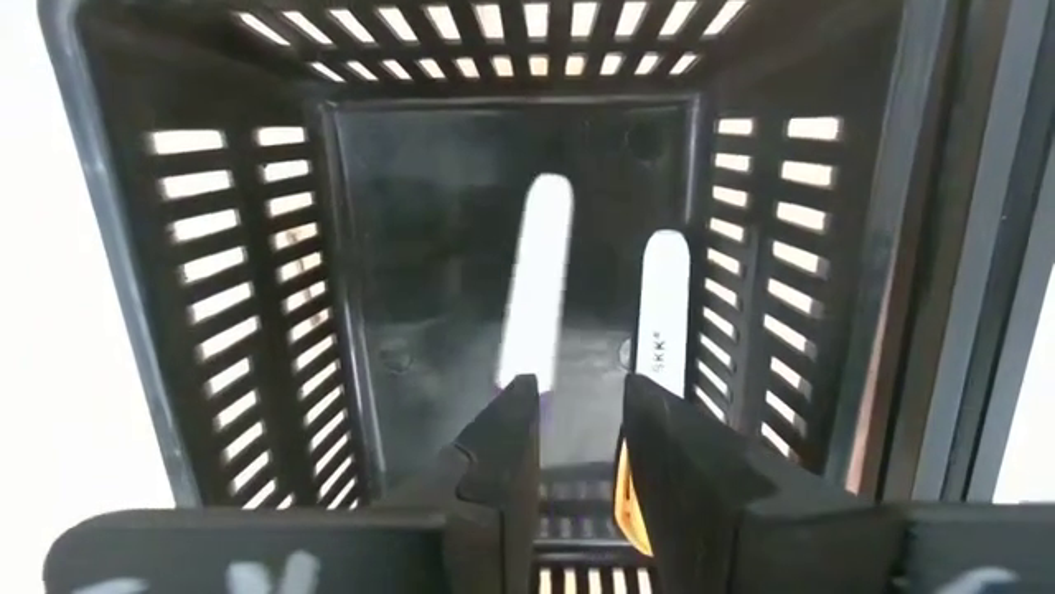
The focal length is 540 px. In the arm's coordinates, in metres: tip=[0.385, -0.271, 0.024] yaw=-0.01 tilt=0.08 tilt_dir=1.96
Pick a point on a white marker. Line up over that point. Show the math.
White marker: at (533, 307)
Where the gripper would land: (573, 341)
Error right in the picture ≈ -0.011 m
Error up in the picture ≈ 0.010 m
Picture right, in the arm's axes = (cos(yaw), sin(yaw)) = (cos(-0.01), sin(-0.01)) = (1.000, -0.010)
Picture up, in the arm's axes = (-sin(yaw), cos(yaw)) = (0.010, 1.000)
Move = error right · picture right + error up · picture up = -0.011 · (1.000, -0.010) + 0.010 · (0.010, 1.000) = (-0.011, 0.010) m
Target = tip + move = (0.385, -0.271) + (-0.011, 0.010) = (0.374, -0.261) m
Distance to move = √((-0.011)² + 0.010²) = 0.015 m
Lined up before moving (within 0.02 m)? 0.015 < 0.02, so yes
